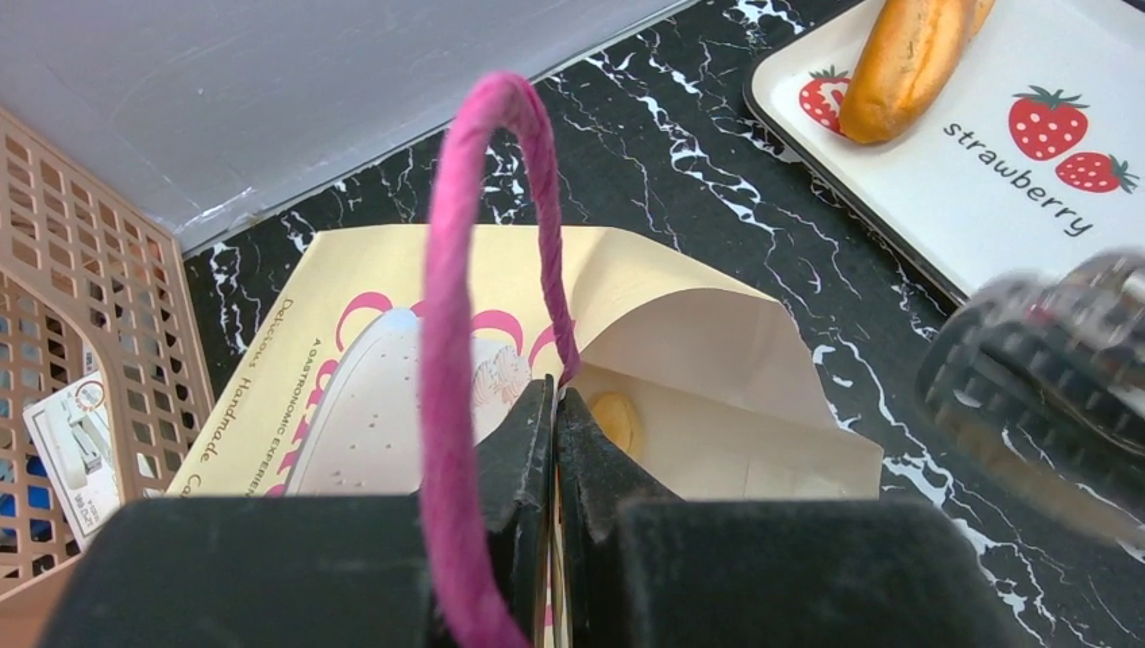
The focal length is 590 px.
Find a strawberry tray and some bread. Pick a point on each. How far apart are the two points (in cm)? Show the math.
Strawberry tray: pixel (999, 192), depth ≈ 37.4 cm
Bread: pixel (899, 39), depth ≈ 36.9 cm
Offset in the image plane ≈ 11.8 cm
Depth offset = 37.4 - 36.9 = 0.5 cm
Straight-line distance = √(offset in the image plane² + depth offset²) = √(11.8² + 0.5²) = 11.8 cm
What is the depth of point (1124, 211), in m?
0.36
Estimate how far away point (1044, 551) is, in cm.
29.3
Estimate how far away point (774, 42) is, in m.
0.46
